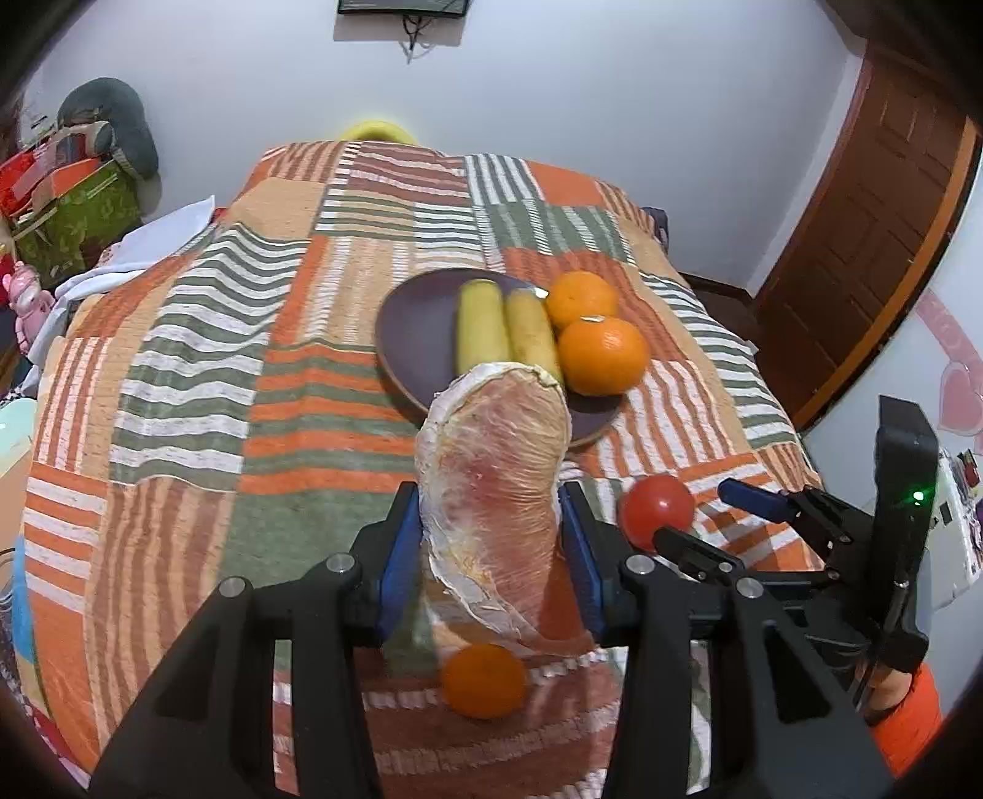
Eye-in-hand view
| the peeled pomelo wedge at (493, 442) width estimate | 41 mm. |
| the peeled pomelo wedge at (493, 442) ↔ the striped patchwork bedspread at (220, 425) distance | 195 mm. |
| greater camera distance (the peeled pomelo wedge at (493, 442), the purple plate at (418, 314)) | The purple plate. |
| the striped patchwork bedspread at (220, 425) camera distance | 192 mm. |
